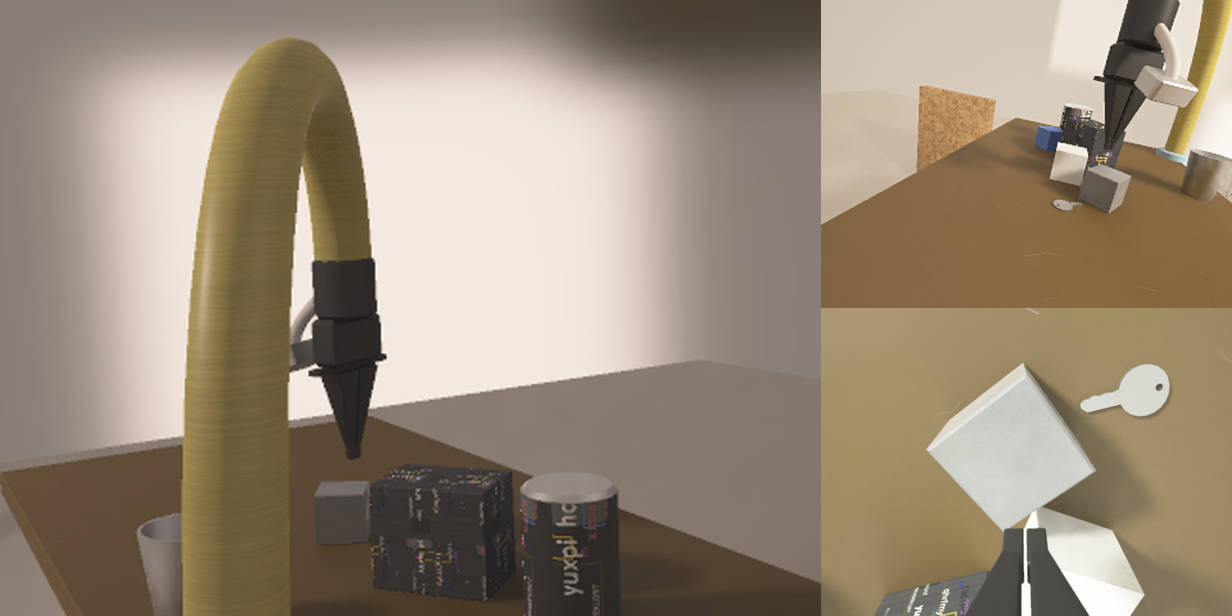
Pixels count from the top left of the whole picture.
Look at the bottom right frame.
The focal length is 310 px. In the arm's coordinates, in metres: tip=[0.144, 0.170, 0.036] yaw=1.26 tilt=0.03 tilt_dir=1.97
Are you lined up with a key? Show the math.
Key: at (1134, 392)
Going straight down, the gripper lands at: (1022, 493)
Gap right in the picture ≈ 0.063 m
Gap up in the picture ≈ 0.034 m
Picture right, in the arm's axes = (cos(yaw), sin(yaw)) = (cos(1.26), sin(1.26)) = (0.306, 0.952)
Picture up, in the arm's axes = (-sin(yaw), cos(yaw)) = (-0.952, 0.306)
Move = gap right * picture right + gap up * picture up = 0.063 * (0.306, 0.952) + 0.034 * (-0.952, 0.306) = (-0.013, 0.070) m
Target = tip + move = (0.144, 0.170) + (-0.013, 0.070) = (0.131, 0.240) m
Distance to move = sqrt((-0.013)^2 + 0.070^2) = 0.071 m
Lined up (within 0.02 m)? 0.071 >= 0.02, so no
